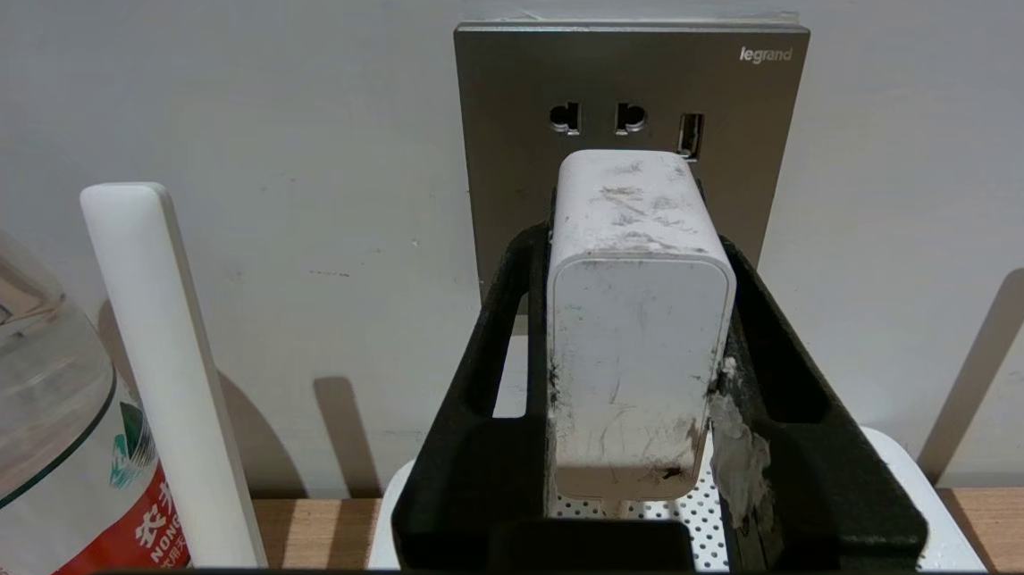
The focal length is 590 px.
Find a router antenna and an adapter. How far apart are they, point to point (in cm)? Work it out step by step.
Router antenna: pixel (161, 370), depth ≈ 11.5 cm
Adapter: pixel (640, 325), depth ≈ 9.4 cm
Offset in the image plane ≈ 9.3 cm
Depth offset = 11.5 − 9.4 = 2.1 cm
Straight-line distance = √(offset in the image plane² + depth offset²) = √(9.3² + 2.1²) = 9.5 cm
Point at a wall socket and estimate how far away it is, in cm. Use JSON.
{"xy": [625, 76], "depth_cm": 15.2}
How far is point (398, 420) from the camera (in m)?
0.23
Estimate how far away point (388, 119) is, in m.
0.16
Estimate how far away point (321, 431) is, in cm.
22.5
